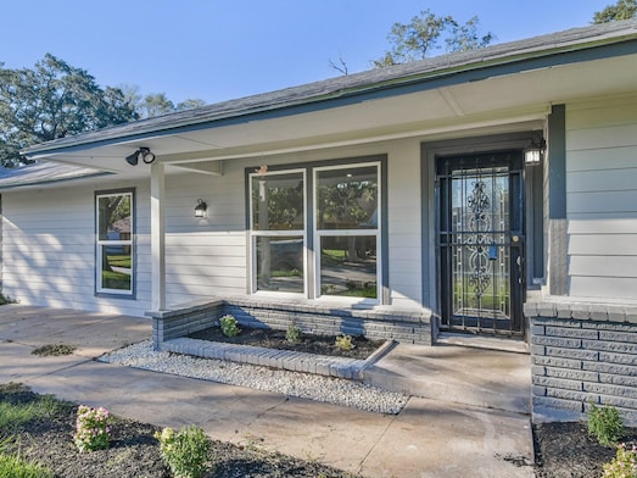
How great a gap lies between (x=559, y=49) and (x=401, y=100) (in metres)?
1.13

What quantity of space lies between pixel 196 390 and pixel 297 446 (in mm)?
1541

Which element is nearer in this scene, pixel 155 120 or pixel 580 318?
pixel 580 318

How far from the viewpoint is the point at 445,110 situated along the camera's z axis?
12.0 feet

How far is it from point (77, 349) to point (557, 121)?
606cm

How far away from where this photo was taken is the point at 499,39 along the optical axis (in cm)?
2069

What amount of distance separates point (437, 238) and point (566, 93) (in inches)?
85.9

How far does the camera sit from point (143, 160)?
5.39m

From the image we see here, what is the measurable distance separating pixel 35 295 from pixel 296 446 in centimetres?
837

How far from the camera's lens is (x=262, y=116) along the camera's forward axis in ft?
12.3

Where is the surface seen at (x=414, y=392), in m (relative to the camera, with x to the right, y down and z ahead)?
(0.88, 1.40, 3.76)

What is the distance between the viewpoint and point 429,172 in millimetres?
4910

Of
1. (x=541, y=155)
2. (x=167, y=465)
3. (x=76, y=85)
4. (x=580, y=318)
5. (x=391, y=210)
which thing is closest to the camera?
(x=167, y=465)

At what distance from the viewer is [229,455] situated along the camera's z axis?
2.66 m

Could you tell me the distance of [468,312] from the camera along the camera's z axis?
4.97 m

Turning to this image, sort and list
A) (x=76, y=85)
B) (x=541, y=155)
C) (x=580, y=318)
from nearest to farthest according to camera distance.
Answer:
1. (x=580, y=318)
2. (x=541, y=155)
3. (x=76, y=85)

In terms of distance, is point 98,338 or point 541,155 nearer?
point 541,155

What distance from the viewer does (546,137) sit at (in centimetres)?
366

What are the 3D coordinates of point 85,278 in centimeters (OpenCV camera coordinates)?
(-464, 79, 805)

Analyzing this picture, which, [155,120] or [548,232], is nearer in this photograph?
[548,232]

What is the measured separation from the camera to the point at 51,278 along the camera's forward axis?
8484 mm

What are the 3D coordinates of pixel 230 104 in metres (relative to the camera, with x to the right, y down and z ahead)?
(-1.05, -1.60, 4.88)

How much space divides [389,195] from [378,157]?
50 cm
